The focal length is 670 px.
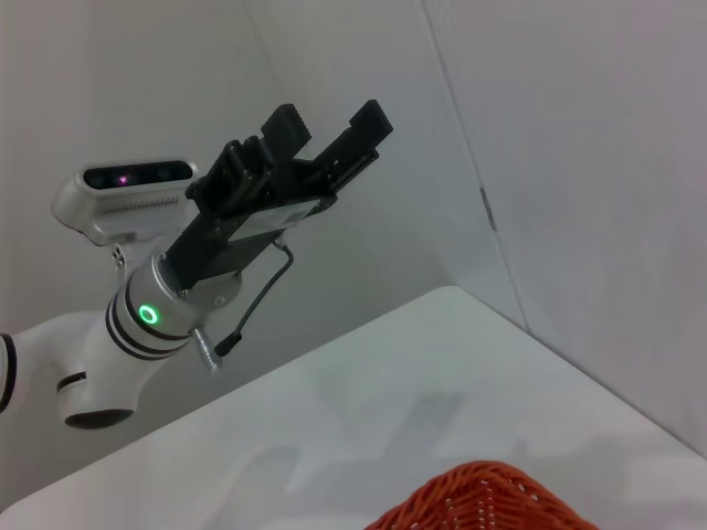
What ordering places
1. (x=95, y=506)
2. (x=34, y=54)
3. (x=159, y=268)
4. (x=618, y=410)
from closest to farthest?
(x=159, y=268)
(x=618, y=410)
(x=95, y=506)
(x=34, y=54)

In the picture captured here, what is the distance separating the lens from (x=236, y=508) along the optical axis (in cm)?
59.9

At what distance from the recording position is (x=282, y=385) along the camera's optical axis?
0.76 m

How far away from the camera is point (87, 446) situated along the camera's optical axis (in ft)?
3.38

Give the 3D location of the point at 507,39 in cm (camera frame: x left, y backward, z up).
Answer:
(-10.2, -46.8, 15.8)

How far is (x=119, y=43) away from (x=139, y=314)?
63.2 cm

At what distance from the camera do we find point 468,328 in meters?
0.72

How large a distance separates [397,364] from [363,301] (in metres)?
0.43

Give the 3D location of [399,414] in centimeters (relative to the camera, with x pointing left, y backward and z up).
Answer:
(-3.6, -63.2, -14.0)

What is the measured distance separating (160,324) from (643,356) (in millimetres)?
334

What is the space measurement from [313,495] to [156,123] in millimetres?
602

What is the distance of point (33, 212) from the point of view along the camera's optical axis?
0.93m

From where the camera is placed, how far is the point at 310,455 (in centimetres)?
62.8

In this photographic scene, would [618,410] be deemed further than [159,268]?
Yes

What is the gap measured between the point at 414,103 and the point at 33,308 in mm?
644

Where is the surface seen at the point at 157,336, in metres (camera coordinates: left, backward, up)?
(0.124, -0.409, -0.042)

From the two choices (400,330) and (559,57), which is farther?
(400,330)

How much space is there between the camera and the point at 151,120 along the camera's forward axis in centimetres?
94.9

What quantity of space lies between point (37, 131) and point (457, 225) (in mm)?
584

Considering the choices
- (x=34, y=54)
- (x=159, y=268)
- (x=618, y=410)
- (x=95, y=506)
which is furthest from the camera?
(x=34, y=54)

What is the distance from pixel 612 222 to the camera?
44.6cm

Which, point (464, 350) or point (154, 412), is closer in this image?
point (464, 350)

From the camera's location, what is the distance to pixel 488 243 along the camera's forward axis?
65.4 centimetres
